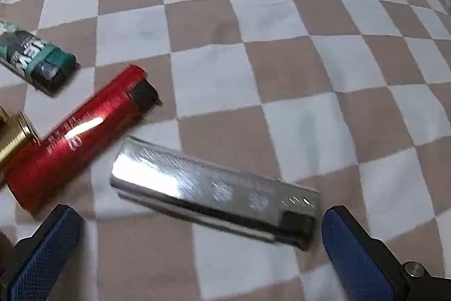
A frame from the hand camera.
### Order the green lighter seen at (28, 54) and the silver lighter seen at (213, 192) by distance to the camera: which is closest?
silver lighter

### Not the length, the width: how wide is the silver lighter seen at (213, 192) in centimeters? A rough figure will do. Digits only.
2

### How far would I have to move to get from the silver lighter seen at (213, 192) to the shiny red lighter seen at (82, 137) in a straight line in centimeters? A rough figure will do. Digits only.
6

